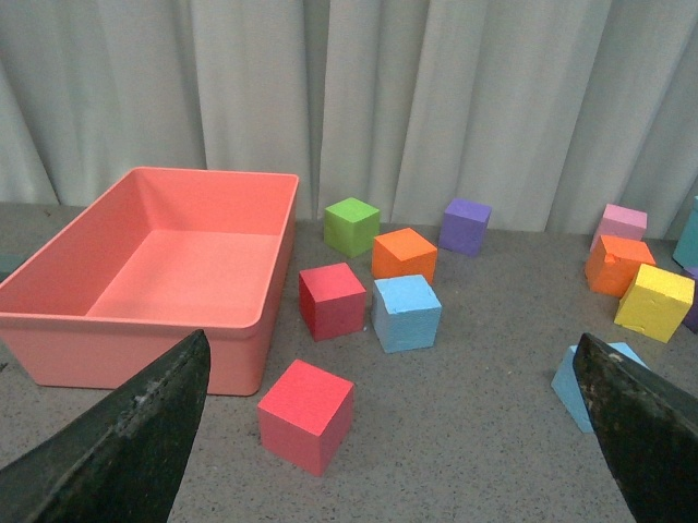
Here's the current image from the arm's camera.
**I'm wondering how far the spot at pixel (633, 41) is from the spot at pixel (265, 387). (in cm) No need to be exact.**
66 cm

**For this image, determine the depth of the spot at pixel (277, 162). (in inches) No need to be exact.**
28 in

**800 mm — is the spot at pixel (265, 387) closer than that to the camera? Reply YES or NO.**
YES

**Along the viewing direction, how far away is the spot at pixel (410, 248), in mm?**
566 mm

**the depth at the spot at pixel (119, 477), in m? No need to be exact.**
0.07 m

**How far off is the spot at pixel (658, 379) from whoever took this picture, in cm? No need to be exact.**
8 cm

